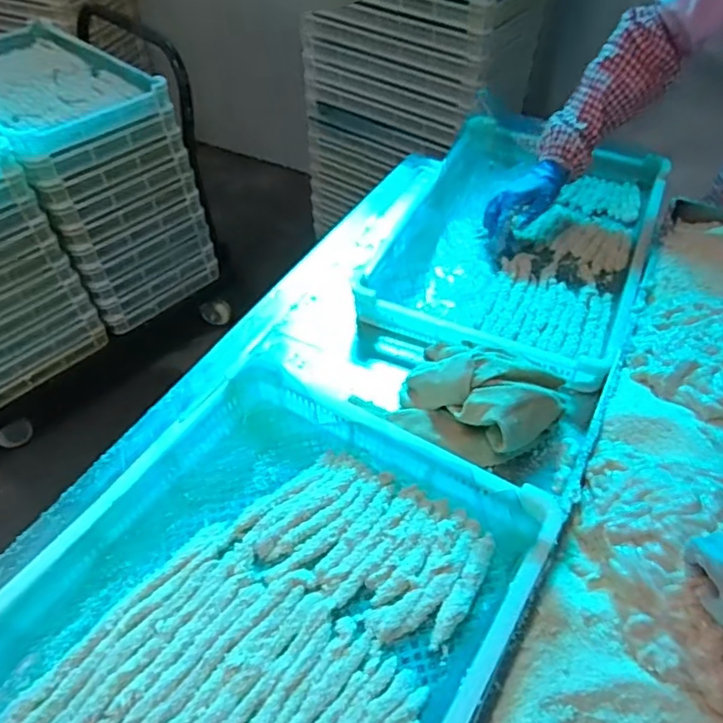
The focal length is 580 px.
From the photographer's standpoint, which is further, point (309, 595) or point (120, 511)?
point (120, 511)

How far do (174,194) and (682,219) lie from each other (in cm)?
135.1

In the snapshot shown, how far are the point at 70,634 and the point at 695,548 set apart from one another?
1.804 ft

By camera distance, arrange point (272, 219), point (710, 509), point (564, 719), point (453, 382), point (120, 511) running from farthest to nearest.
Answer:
point (272, 219) > point (453, 382) > point (120, 511) > point (710, 509) > point (564, 719)

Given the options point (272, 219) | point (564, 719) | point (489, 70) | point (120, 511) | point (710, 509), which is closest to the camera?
point (564, 719)

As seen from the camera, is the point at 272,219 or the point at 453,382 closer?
the point at 453,382

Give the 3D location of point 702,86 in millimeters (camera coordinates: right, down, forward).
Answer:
(745, -588, 1265)

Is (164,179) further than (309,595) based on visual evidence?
Yes

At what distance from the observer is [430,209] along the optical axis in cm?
104.5

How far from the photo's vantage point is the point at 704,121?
1270mm

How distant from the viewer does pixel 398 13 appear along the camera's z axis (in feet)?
5.418

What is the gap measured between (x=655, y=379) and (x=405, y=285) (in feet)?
1.327

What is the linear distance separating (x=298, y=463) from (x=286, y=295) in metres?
0.412

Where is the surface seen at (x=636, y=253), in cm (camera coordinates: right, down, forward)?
(45.9, -17.4, 94.9)

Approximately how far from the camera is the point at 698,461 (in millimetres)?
578

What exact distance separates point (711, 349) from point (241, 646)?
62.7 centimetres

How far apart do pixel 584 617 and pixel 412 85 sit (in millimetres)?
1619

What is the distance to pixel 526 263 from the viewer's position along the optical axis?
961 millimetres

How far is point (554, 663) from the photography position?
1.573ft

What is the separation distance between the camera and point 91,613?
1.737 feet

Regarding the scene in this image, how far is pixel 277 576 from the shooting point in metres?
0.538

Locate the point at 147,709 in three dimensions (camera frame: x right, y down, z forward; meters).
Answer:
(-0.172, 0.285, 0.463)

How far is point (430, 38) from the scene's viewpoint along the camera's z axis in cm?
164.0
